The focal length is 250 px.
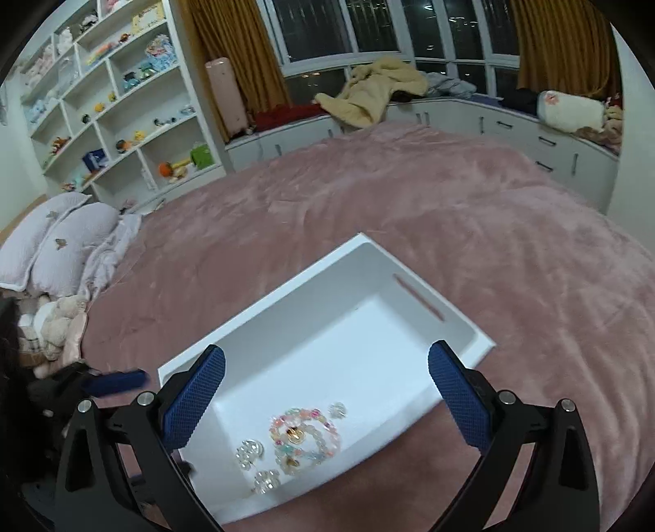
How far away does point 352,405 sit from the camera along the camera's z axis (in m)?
0.251

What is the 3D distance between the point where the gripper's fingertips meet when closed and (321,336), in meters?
0.198

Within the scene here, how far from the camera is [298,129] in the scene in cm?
138.7

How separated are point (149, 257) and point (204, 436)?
2.303 feet

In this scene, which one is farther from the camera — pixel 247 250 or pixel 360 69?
pixel 360 69

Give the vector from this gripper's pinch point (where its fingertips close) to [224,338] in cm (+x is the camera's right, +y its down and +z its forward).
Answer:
(-10.8, 3.3, 11.0)

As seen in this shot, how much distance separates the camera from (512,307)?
270 millimetres

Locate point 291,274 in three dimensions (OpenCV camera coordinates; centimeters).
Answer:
(-5.8, 0.5, 39.8)

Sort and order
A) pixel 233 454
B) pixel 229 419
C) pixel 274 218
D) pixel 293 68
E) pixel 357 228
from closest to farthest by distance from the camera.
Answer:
pixel 233 454, pixel 229 419, pixel 357 228, pixel 274 218, pixel 293 68

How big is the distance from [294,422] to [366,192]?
417 mm

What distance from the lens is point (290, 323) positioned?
0.928ft

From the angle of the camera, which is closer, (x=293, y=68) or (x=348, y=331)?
(x=348, y=331)

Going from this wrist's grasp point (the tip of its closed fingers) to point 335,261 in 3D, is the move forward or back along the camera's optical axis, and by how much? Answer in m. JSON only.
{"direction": "forward", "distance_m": 0.137}

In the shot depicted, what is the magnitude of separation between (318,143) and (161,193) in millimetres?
838

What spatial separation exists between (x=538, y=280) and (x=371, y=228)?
300 millimetres

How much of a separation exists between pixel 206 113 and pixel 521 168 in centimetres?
137.1

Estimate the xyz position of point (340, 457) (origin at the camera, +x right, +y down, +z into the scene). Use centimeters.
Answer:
(0.9, 13.2, 14.2)

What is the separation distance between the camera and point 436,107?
1483 millimetres

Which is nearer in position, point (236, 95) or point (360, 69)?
point (236, 95)

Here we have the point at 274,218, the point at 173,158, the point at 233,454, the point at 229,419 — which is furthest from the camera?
the point at 173,158

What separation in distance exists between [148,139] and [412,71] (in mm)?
1935

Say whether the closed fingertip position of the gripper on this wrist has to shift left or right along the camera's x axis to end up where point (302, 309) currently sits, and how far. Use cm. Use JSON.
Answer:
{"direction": "left", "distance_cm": 2.9}

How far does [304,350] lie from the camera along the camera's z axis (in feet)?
1.024

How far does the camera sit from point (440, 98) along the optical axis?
147.3 centimetres

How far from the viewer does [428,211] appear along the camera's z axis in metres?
0.438

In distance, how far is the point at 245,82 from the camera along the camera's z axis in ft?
4.357

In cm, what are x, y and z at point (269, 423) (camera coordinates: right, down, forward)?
(-6.9, 18.1, 25.5)
